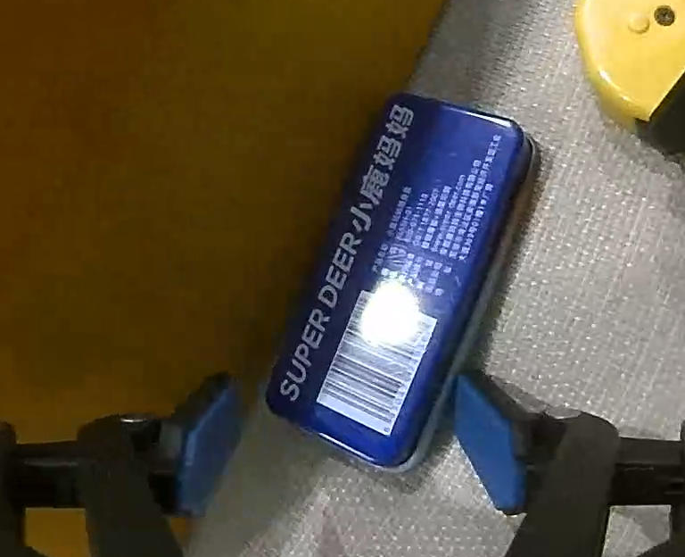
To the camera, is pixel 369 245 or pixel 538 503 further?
pixel 369 245

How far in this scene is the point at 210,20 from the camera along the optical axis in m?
0.117

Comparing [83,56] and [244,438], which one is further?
[244,438]

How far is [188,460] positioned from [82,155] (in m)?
0.055

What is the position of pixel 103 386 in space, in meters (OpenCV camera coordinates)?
(-0.050, 0.023, 0.131)

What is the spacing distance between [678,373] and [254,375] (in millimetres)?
101

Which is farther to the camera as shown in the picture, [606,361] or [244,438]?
[244,438]

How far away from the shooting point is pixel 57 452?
0.091 meters

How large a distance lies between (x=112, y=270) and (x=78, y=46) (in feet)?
0.142

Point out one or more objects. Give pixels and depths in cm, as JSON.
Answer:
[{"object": "blue tin", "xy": [405, 276], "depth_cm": 14.5}]

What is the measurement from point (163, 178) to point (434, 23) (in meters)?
0.092

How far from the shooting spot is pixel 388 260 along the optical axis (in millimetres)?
147

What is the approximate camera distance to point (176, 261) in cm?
13.5

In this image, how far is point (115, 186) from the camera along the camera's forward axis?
116 mm

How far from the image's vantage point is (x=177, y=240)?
133 mm

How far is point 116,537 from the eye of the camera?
0.069 meters

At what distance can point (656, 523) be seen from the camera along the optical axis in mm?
116

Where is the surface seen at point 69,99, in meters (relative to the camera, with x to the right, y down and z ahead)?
(-0.046, -0.029, 0.102)
